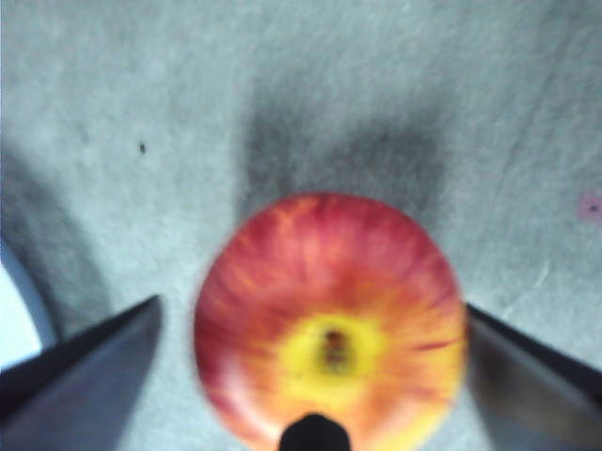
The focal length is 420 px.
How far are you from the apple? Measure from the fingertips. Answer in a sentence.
The apple is located 0.039 m from the end effector's fingertips.
